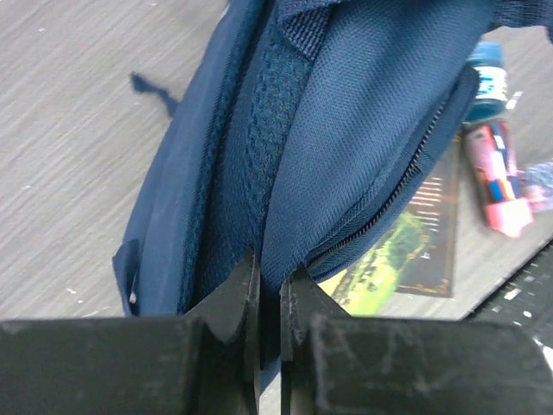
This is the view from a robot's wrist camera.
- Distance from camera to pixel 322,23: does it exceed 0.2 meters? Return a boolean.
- false
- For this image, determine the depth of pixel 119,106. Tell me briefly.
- Its depth is about 0.479 meters.
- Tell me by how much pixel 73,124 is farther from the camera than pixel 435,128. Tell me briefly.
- Depth difference is 0.344 meters.
